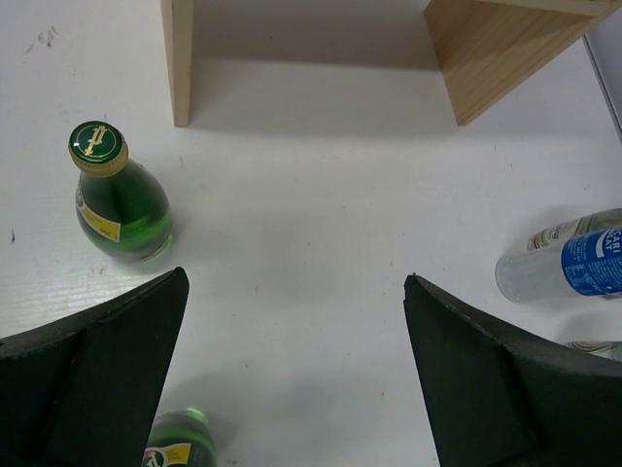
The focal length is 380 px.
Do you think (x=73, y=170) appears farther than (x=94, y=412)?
Yes

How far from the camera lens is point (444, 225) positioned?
0.49 metres

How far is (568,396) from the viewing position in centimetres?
5.5

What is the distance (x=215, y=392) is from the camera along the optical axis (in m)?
0.36

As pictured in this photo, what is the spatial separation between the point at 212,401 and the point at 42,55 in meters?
0.39

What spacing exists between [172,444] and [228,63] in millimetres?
398

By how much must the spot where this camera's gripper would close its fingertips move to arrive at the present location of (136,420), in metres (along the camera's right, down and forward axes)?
(-0.044, 0.036, -0.041)

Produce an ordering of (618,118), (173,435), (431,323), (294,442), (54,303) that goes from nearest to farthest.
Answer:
(431,323) < (173,435) < (54,303) < (294,442) < (618,118)

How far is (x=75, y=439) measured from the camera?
0.264 feet

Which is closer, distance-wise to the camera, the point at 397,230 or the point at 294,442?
the point at 294,442

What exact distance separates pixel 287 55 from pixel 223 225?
0.24m

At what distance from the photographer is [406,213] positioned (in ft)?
1.56

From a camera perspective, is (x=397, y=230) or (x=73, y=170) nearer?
(x=73, y=170)

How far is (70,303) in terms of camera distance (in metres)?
0.34

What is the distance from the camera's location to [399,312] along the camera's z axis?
43.7 centimetres

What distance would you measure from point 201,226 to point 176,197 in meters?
0.04

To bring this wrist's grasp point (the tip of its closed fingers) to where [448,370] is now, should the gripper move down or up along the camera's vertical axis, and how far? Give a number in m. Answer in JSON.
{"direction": "down", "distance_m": 0.018}

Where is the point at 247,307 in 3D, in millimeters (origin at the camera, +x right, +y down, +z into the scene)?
(-63, 73, 385)

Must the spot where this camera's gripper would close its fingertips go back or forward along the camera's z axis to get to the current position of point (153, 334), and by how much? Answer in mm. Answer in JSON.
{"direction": "back", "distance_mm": 31}

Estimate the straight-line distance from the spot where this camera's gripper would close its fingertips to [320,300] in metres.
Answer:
0.27

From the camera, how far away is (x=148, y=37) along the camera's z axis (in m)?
0.43

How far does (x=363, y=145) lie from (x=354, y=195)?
71mm

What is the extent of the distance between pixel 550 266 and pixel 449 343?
392 mm

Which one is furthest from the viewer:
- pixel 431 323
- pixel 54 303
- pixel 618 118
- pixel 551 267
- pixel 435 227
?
pixel 618 118

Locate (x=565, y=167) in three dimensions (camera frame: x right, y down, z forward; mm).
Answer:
(402, -107, 592)

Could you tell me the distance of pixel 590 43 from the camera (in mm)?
744

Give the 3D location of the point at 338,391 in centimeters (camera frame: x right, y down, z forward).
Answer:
(3.0, 16.1, 39.2)
